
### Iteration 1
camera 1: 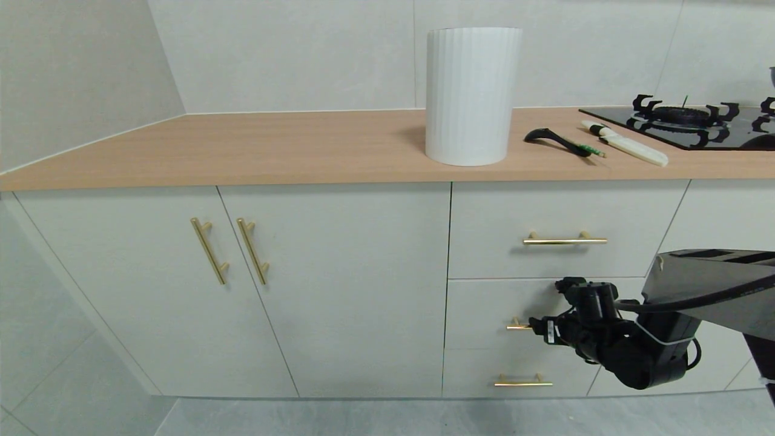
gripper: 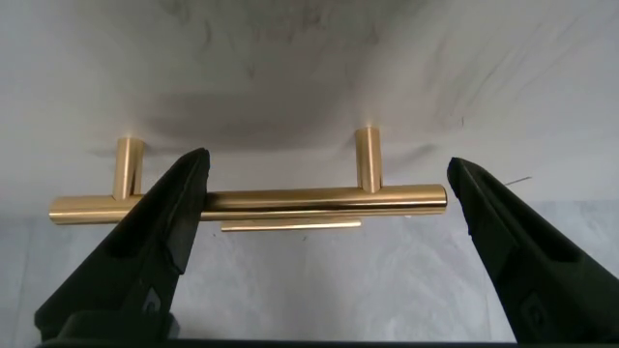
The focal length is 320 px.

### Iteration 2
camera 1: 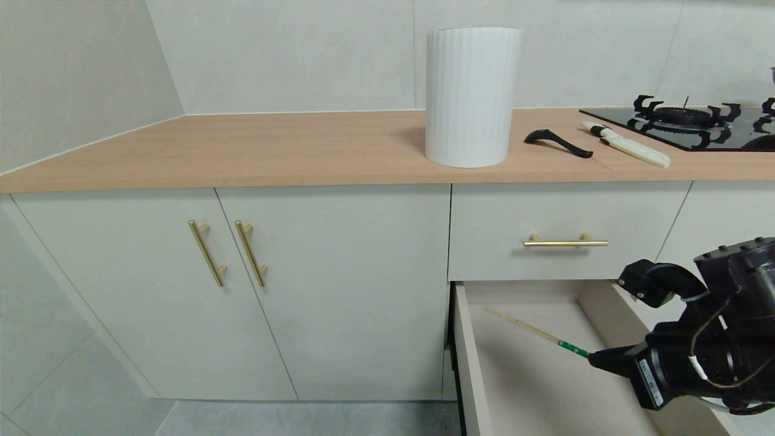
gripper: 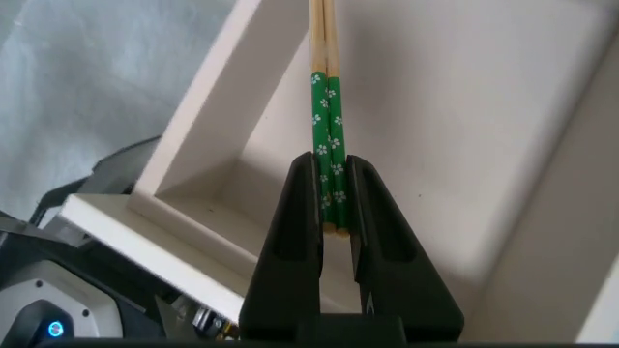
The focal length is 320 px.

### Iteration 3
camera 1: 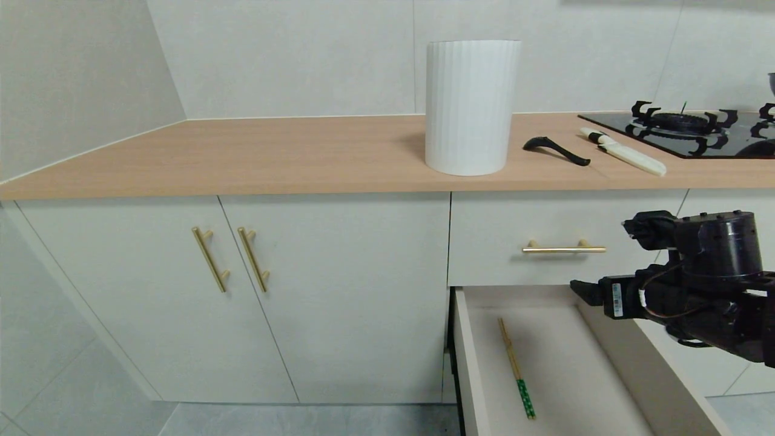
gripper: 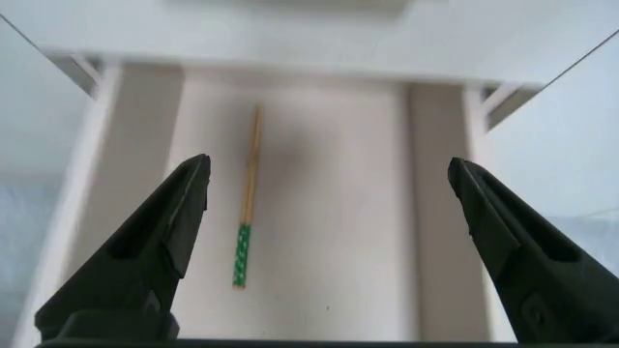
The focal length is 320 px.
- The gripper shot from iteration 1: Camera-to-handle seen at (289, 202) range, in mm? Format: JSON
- {"answer_mm": 129}
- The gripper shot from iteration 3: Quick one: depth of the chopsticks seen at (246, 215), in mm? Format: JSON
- {"answer_mm": 385}
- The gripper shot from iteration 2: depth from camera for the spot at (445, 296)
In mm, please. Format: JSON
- {"answer_mm": 73}
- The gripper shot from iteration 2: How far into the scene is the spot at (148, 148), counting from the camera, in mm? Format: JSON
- {"answer_mm": 561}
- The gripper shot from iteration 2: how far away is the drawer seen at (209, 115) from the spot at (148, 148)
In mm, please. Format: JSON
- {"answer_mm": 349}
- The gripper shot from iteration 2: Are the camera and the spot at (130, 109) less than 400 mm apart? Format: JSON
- {"answer": false}
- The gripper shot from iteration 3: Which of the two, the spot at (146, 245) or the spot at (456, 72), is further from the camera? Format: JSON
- {"answer": "spot at (456, 72)"}
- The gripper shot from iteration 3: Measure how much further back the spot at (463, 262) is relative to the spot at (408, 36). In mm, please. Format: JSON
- {"answer_mm": 49}
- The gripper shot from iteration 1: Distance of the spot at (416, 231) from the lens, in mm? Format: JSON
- {"answer_mm": 466}
